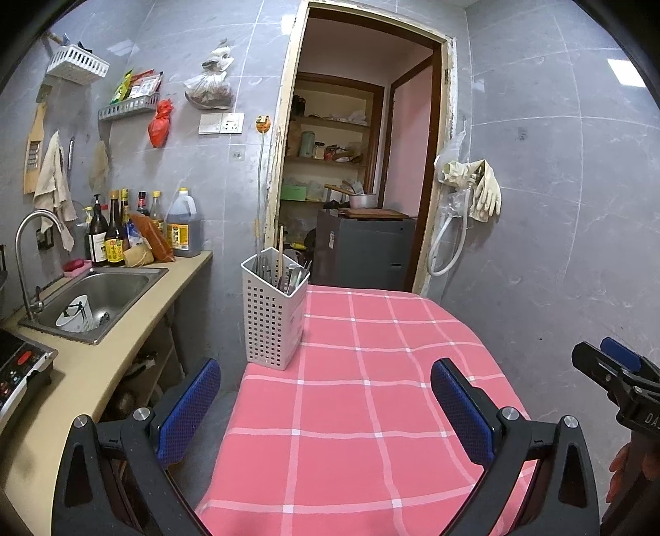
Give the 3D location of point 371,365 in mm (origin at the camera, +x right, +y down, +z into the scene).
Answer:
(78, 138, 427)

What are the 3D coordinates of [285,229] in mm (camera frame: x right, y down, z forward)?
(-369, -516, 2229)

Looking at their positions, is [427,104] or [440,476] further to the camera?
[427,104]

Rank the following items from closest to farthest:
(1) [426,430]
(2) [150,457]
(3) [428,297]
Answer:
(2) [150,457] < (1) [426,430] < (3) [428,297]

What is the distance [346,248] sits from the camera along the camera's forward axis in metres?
1.404

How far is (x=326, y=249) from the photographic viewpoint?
157.7cm

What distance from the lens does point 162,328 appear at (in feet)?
2.794

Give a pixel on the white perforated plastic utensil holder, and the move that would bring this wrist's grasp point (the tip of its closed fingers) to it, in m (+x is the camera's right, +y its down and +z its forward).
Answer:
(272, 313), offset (-0.076, 0.002, 0.223)

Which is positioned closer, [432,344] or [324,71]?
[432,344]

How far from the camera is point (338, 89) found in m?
1.774

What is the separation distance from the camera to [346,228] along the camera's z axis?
1.359 m

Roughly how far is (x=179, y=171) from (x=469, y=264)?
1.246m

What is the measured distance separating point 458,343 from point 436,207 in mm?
743

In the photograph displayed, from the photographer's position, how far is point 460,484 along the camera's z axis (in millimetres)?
195

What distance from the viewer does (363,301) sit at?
637 millimetres

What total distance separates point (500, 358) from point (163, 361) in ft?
4.200

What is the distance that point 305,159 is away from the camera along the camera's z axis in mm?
2048

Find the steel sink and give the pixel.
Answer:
(103, 297)

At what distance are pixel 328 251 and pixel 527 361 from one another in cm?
121.6
